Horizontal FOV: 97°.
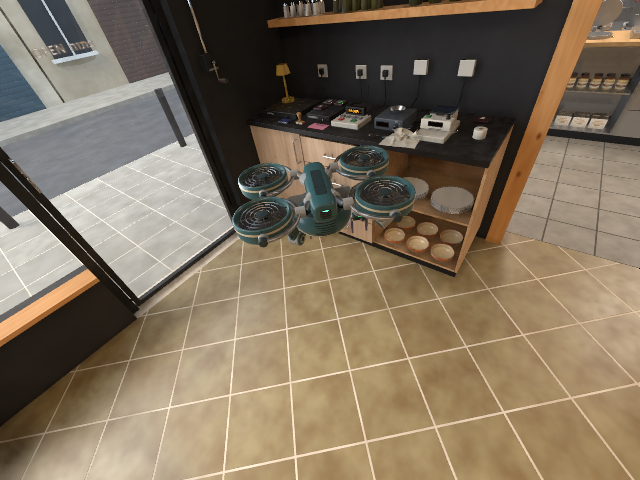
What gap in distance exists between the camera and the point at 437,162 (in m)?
1.990

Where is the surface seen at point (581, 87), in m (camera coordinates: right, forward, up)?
(2.645, 2.854, 1.543)

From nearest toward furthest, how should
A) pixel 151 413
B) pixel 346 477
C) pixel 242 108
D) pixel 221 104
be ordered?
pixel 346 477 → pixel 151 413 → pixel 221 104 → pixel 242 108

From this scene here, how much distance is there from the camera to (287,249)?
2.326m

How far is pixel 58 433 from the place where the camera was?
148.4 cm

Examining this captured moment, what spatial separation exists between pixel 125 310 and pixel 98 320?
151mm

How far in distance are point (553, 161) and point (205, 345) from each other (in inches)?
139.06

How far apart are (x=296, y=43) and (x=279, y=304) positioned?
192.3 centimetres

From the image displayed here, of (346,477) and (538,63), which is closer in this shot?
(346,477)

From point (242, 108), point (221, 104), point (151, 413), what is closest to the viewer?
point (151, 413)

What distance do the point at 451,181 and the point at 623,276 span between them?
47.18 inches

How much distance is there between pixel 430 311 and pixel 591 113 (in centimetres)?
338.3

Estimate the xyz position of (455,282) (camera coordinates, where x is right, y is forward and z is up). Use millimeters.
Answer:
(907, 1889, -284)

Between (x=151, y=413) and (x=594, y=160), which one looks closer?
(x=151, y=413)

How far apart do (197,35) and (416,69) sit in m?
1.333

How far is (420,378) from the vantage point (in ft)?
4.829

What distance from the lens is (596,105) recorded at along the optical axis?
314.8cm

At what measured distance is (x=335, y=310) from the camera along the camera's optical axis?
6.036ft

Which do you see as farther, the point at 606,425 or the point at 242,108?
the point at 242,108

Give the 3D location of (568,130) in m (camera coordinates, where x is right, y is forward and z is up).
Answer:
(2.716, 3.084, 1.197)

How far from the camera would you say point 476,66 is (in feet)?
5.094

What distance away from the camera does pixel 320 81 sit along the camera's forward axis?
2.182m

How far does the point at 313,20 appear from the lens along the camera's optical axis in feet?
5.679
